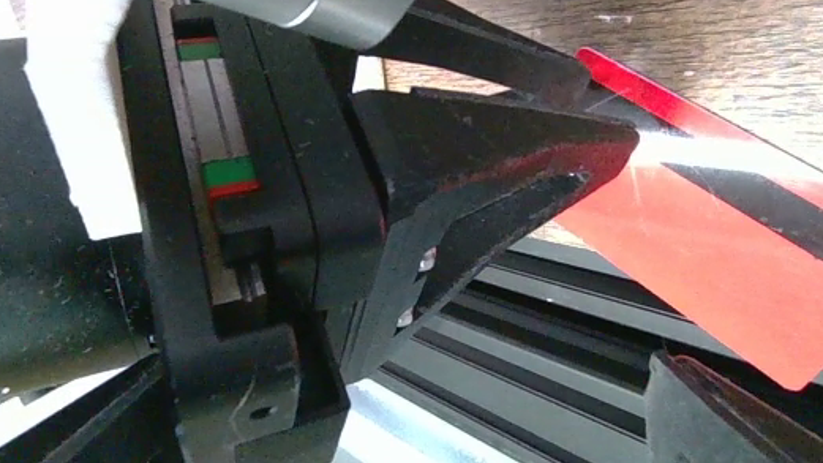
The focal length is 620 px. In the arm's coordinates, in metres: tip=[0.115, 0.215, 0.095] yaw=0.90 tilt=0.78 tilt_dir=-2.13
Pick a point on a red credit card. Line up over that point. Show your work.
Red credit card: at (765, 248)
Going straight down, the gripper lands at: (422, 391)
Gap right in the picture ≈ 0.022 m
Gap up in the picture ≈ -0.011 m (measured in the arm's xy plane; from this camera angle, the point appears above the landing spot)
Picture right, in the arm's axes = (cos(yaw), sin(yaw)) = (cos(0.90), sin(0.90)) = (0.622, 0.783)
Picture up, in the arm's axes = (-sin(yaw), cos(yaw)) = (-0.783, 0.622)
Move = gap right × picture right + gap up × picture up = 0.022 × (0.622, 0.783) + (-0.011) × (-0.783, 0.622) = (0.022, 0.010) m
Target = tip + move = (0.115, 0.215) + (0.022, 0.010) = (0.137, 0.225) m
Distance to move = √(0.022² + 0.010²) = 0.024 m
Already lined up (within 0.02 m)? 0.024 ≥ 0.02, so no
